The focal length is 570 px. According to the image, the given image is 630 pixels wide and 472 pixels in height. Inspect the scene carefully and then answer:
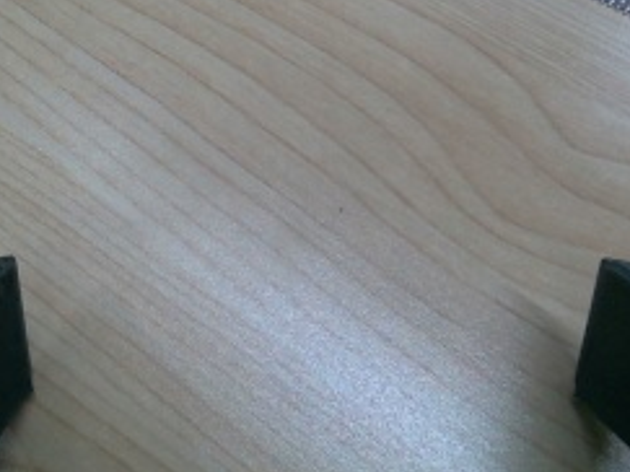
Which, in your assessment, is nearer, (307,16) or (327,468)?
(327,468)

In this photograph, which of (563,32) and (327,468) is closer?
(327,468)

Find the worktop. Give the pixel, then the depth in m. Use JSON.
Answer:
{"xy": [221, 130], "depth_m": 0.118}

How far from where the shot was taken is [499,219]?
0.115 metres

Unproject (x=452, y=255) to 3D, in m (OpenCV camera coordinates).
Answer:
(0.025, 0.004, 0.110)

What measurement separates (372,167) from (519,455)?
0.059 meters

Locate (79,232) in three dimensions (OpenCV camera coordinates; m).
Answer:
(-0.045, -0.001, 0.104)

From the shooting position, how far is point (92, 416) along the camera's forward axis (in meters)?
0.089

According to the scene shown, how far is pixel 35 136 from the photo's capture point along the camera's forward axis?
113 millimetres

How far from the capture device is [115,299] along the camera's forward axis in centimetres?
9.9

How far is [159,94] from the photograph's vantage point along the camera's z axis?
0.121 metres

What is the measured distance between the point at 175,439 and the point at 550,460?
60 millimetres

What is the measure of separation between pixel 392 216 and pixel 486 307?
0.079 ft

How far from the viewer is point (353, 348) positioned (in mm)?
99

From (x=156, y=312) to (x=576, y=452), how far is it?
74 mm

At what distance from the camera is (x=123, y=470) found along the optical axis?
8.6 cm

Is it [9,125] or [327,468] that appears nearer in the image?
[327,468]

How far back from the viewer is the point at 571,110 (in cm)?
13.0
